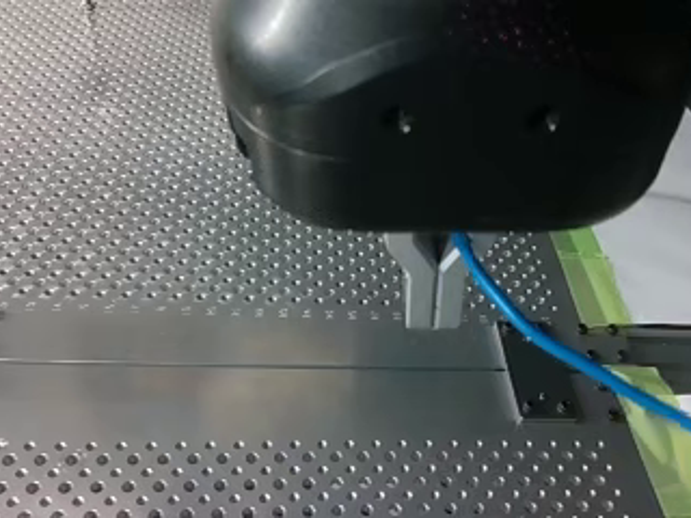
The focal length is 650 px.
Operator: How far from the camera would you say the spot at pixel (132, 303) is in centimeters? No need to be exact.
Robot: 55 centimetres
Operator: What's the depth of the spot at pixel (165, 292) in this frame in centimeters? No need to be exact.
Robot: 57 centimetres
Operator: From the camera's viewpoint, is the spot at pixel (65, 145) closer in than the spot at pixel (212, 363)? Yes or no?
Robot: no
Operator: Report the depth value at the spot at pixel (683, 383). (Unit: centimeters) No need to be exact.
Robot: 56 centimetres
Operator: 30 centimetres: is the spot at pixel (137, 268) farther than that from the camera? Yes or no?
Robot: yes
Operator: Give the 3D distance separating the spot at pixel (428, 389) and the spot at pixel (65, 145). (Unit: centimeters) No need to be exact.
Robot: 44 centimetres
